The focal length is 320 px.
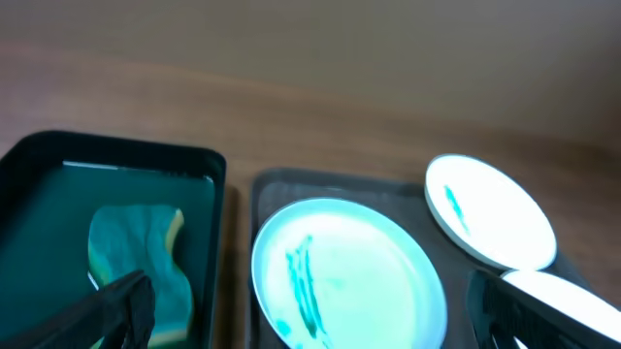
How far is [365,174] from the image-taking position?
45.8 cm

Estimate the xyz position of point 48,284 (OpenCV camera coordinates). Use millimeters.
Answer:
(-199, 83, 236)

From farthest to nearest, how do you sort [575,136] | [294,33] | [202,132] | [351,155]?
[575,136] → [294,33] → [351,155] → [202,132]

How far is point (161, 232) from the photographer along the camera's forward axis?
0.849 feet

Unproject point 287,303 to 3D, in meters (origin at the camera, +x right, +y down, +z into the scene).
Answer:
(-0.020, 0.112, 0.274)

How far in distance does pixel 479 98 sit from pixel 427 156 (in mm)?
261

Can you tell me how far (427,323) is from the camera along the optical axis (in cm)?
28.5

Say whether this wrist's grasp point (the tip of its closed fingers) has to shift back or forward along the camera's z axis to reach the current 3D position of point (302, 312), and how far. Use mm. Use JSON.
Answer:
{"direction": "forward", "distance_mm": 176}

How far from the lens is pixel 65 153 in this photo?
31.8 cm

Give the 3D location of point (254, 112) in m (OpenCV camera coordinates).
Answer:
(-0.090, -0.100, 0.507)

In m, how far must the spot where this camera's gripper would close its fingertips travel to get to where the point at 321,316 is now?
0.199

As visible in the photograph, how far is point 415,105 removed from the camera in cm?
67.6

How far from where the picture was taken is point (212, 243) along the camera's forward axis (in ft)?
0.962

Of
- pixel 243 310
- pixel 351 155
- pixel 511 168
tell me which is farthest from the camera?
pixel 511 168

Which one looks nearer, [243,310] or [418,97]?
[243,310]

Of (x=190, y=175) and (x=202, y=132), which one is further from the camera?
(x=202, y=132)

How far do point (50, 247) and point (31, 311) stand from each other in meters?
0.055

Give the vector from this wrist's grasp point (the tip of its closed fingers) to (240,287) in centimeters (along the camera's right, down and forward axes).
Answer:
(-6.1, 6.5, 18.2)

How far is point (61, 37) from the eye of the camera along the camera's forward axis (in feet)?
1.600

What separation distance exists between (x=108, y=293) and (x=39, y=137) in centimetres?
30.6

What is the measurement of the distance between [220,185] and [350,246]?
15.4 centimetres

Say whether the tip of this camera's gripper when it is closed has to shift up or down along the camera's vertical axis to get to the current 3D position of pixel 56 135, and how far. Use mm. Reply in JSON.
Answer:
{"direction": "up", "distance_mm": 73}

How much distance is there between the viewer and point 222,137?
436 millimetres

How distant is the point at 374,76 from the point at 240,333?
518 mm

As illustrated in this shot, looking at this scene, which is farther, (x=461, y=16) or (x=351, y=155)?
(x=461, y=16)

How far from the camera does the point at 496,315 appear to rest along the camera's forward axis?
0.080 meters

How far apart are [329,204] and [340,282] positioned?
9.0 centimetres
